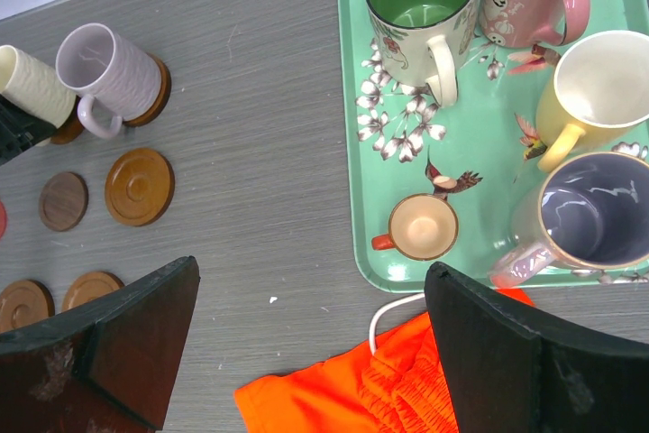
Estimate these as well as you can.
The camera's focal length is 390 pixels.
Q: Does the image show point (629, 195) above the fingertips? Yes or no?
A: Yes.
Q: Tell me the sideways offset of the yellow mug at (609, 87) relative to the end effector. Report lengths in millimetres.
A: That's 265 mm to the right.
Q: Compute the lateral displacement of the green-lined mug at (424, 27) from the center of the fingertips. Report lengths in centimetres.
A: Close to 9.8 cm to the right.
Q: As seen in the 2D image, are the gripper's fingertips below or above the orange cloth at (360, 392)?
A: The gripper's fingertips appear above the orange cloth at (360, 392) in the 2D image.
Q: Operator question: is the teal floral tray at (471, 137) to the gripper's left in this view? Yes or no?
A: no
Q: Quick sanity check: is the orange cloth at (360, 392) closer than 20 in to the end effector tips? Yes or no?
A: yes
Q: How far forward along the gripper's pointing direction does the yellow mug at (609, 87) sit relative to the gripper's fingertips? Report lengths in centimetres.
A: Something like 22.9 cm.
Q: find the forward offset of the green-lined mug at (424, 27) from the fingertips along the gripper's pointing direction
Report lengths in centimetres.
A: That'd be 26.7 cm.
